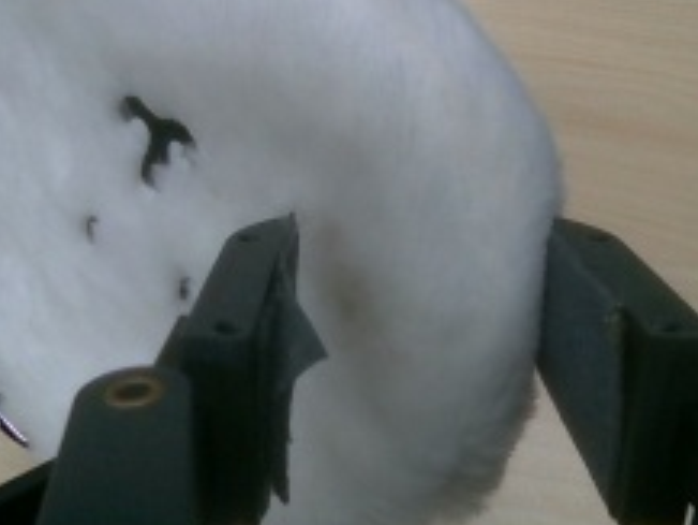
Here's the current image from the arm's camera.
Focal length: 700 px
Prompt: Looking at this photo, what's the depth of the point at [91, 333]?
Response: 13.9 cm

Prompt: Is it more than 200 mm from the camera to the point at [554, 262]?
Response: no

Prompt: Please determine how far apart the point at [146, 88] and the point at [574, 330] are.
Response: 8.7 cm

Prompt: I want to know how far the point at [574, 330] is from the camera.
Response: 8.6 cm

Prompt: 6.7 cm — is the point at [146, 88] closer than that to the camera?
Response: no

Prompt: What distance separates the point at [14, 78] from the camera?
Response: 14.0 cm

